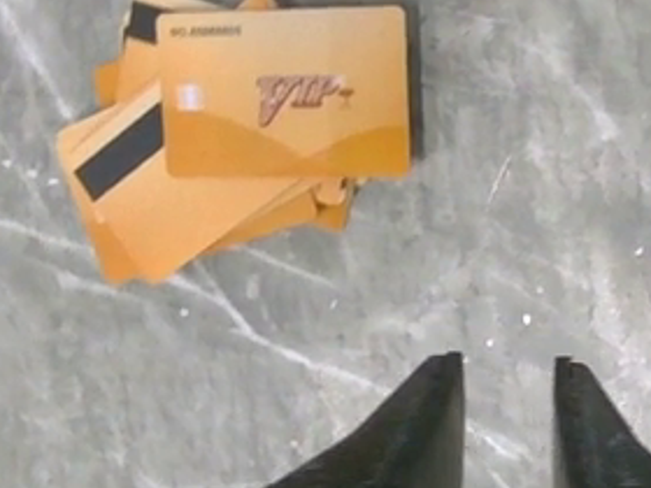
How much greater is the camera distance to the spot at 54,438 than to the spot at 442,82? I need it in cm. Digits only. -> 8.1
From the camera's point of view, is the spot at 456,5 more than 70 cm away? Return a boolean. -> False
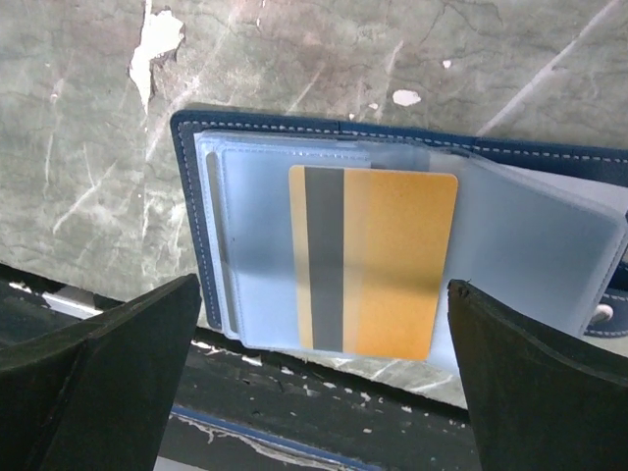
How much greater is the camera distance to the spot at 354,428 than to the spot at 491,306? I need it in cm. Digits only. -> 12.3
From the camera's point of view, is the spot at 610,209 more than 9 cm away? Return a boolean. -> True
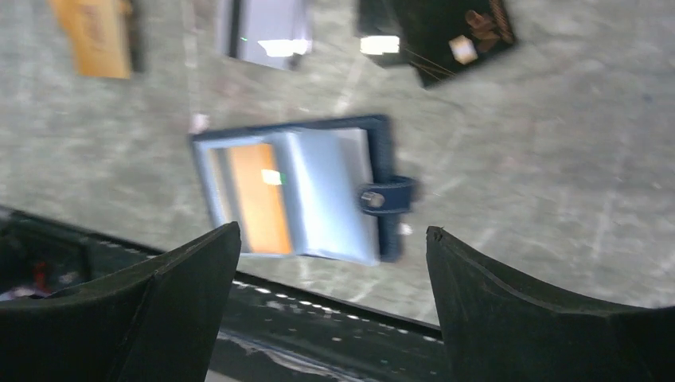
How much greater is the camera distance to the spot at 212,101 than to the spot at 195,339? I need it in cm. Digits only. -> 15.5
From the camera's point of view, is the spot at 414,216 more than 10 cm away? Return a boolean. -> True
